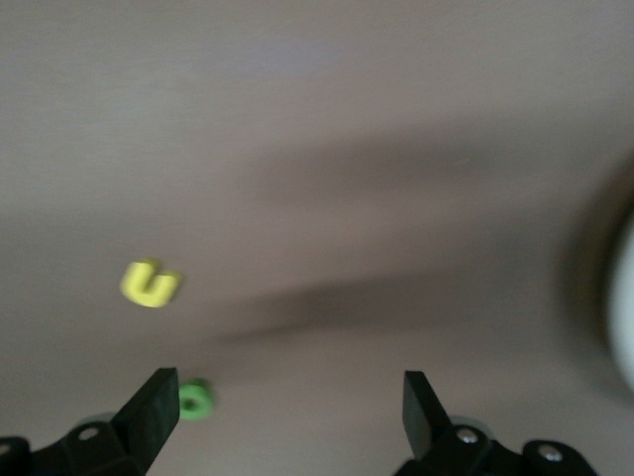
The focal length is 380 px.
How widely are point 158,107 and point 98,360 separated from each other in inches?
6.20

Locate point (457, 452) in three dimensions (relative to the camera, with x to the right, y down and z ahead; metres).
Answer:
(0.035, 0.055, 0.098)

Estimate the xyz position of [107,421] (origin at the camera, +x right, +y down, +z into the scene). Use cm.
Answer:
(-6.2, 5.4, 11.2)

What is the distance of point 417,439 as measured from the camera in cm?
12.6

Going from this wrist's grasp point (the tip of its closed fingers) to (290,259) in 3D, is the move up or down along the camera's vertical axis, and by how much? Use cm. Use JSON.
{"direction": "up", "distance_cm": 4.9}

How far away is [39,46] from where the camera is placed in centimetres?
18.5

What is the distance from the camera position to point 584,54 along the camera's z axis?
0.616 ft

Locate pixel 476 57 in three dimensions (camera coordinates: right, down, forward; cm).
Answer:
(7.8, -9.0, 18.8)

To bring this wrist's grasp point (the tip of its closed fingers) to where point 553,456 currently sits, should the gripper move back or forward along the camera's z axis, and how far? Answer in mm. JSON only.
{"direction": "back", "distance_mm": 71}

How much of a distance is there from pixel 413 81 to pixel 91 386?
0.262m

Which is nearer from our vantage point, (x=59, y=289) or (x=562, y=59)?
(x=562, y=59)

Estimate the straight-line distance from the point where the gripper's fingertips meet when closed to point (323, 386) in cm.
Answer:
8.5

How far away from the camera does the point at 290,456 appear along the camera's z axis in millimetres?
257

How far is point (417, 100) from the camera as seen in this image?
193 millimetres

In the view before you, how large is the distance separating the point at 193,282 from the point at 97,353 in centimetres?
7.9

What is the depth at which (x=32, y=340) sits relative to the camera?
23.1cm

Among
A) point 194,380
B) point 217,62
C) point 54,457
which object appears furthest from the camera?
point 194,380

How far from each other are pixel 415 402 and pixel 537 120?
0.157 m

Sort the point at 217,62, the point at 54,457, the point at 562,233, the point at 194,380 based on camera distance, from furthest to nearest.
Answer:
the point at 194,380
the point at 562,233
the point at 217,62
the point at 54,457

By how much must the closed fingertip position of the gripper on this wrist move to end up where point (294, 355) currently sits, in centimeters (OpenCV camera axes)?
(-0.4, 1.1, 7.1)

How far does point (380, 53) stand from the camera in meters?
0.187

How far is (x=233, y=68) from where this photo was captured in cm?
18.8

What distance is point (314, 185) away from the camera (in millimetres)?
205

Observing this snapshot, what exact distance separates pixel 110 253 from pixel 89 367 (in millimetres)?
79

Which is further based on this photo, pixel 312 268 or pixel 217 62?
pixel 312 268

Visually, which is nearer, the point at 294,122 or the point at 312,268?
the point at 294,122

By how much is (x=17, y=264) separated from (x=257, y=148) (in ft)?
0.505
